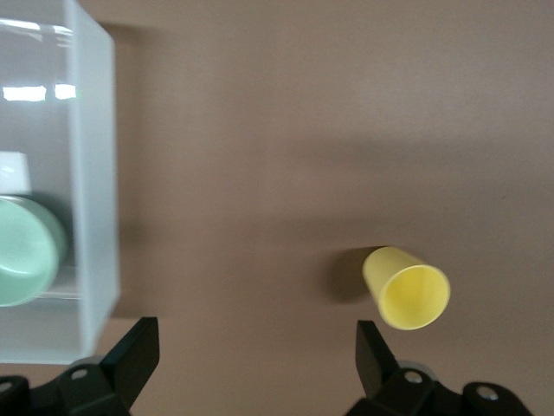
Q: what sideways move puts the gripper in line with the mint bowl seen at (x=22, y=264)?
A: Left: 29 centimetres.
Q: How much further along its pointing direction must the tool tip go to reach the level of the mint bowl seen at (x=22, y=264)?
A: 22 centimetres.
